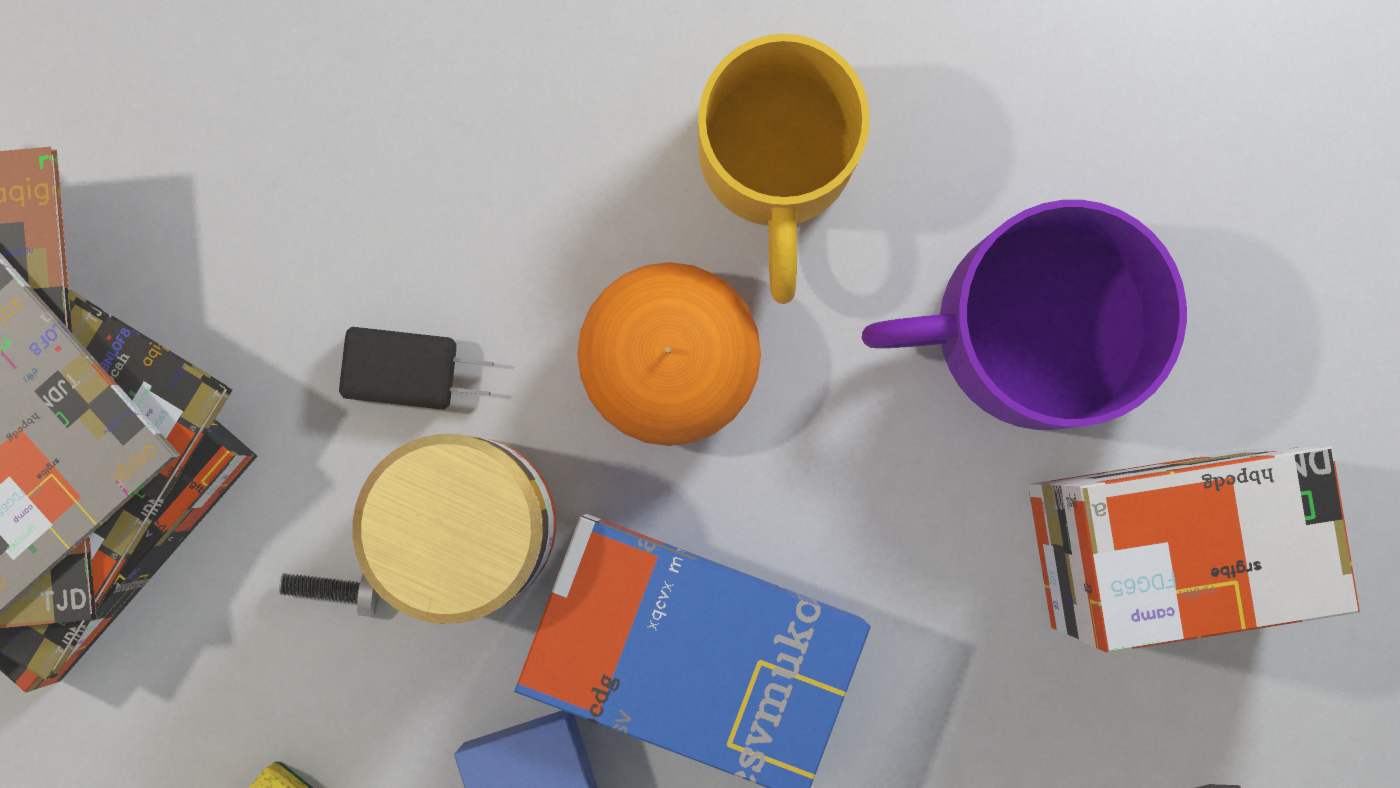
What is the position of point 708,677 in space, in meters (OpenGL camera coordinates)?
(0.003, -0.114, -1.054)

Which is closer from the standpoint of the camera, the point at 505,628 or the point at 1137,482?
the point at 1137,482

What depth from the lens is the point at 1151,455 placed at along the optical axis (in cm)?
112.6

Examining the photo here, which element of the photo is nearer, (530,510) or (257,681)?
(530,510)

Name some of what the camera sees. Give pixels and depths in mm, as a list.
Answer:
- charger (400, 368): 1104 mm

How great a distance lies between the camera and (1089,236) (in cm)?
112.3

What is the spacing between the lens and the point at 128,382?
3.440ft

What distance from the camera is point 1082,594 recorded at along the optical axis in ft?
3.314

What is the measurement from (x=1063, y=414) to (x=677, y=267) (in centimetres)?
18.2

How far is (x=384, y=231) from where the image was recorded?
1.129 metres

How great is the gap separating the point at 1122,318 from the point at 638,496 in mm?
222

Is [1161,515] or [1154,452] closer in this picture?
[1161,515]

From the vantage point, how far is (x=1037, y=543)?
1125mm

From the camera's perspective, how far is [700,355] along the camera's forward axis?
1.058 m

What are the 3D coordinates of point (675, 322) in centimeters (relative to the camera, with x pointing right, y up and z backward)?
(-1.0, 2.9, -105.8)

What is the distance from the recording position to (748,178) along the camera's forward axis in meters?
1.126

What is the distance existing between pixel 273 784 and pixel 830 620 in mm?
245

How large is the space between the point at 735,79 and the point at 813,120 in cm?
4.6
